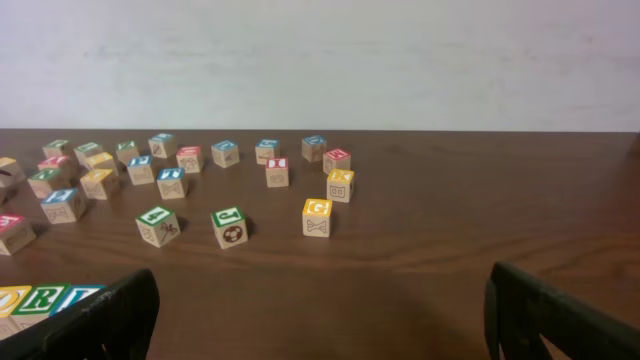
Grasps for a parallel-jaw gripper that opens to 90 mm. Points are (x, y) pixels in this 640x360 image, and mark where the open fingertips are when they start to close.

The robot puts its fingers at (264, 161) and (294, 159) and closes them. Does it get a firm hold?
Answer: No

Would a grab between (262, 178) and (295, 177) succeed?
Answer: Yes

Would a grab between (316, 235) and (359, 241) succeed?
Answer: No

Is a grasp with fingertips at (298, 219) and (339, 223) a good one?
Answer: Yes

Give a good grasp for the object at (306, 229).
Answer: [[295, 222], [340, 225]]

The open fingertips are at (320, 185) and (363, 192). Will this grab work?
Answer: Yes

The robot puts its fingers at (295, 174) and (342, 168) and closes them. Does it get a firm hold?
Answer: No

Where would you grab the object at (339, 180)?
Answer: [[318, 188], [363, 193]]

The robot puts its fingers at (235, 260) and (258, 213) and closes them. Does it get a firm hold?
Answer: No

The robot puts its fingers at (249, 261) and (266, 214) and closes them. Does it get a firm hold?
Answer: No

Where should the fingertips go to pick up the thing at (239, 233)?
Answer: [[206, 241], [253, 225]]

